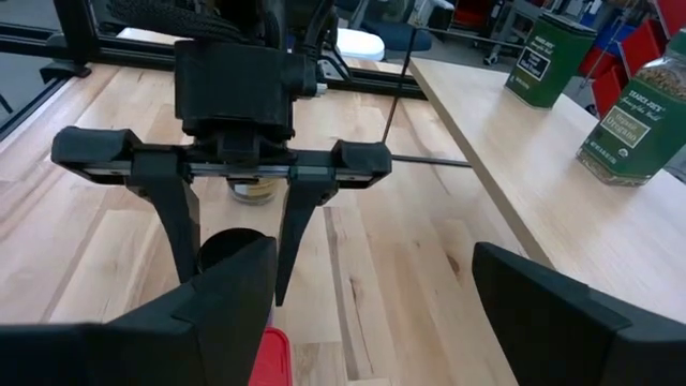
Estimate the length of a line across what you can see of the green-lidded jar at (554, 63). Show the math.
Actual span ≈ 5.9 cm
Endpoints: (523, 48), (575, 74)
Apparent span = √((575 − 523)² + (74 − 48)²) = 58 px
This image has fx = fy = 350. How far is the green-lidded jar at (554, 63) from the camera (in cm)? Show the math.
Distance = focal length × actual span ÷ apparent span = 350 × 5.9 ÷ 58 = 35.6 cm
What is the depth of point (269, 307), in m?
0.097
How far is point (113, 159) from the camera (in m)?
0.176
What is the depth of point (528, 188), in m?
0.246
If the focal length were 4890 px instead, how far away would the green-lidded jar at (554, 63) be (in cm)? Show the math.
Distance = focal length × actual span ÷ apparent span = 4890 × 5.9 ÷ 58 = 497.4 cm
